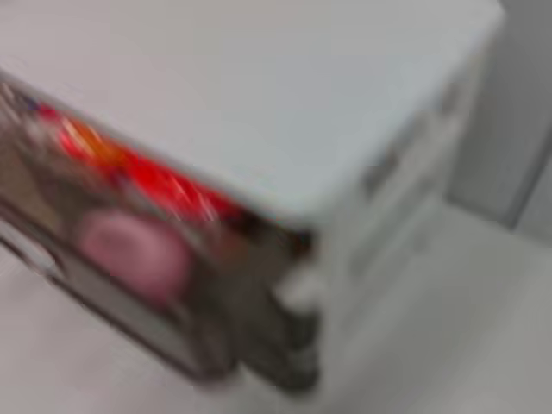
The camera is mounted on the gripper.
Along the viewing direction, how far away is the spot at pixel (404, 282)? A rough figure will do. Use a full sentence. Looking through the camera, the spot at pixel (404, 282) is about 555 millimeters away.
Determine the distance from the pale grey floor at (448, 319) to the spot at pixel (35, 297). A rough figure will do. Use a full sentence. As the crow flies, the pale grey floor at (448, 319) to the spot at pixel (35, 297) is 411 millimeters.
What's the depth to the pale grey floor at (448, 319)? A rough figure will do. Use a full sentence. From the viewpoint of this photo, the pale grey floor at (448, 319) is 539 millimeters away.
